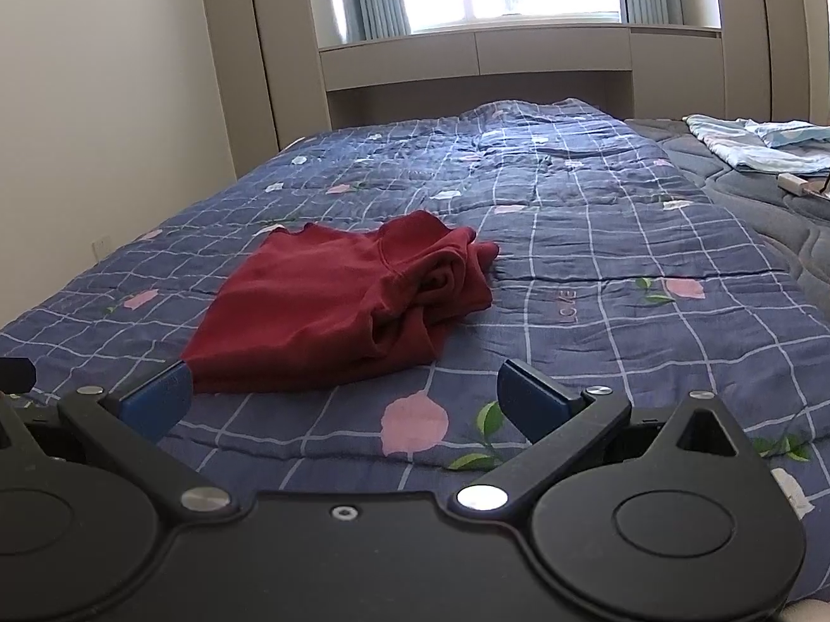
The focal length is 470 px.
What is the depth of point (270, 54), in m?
2.074
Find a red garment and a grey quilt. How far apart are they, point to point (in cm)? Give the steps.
Red garment: at (323, 305), depth ≈ 38.2 cm
Grey quilt: at (629, 282), depth ≈ 38.7 cm
Offset in the image plane ≈ 28.5 cm
Depth offset = 38.7 - 38.2 = 0.5 cm
Distance = √(offset in the image plane² + depth offset²) = √(28.5² + 0.5²) = 28.5 cm
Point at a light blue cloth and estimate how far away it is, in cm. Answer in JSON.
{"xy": [741, 148], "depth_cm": 78.5}
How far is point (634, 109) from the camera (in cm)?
167.5
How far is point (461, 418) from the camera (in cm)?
27.1
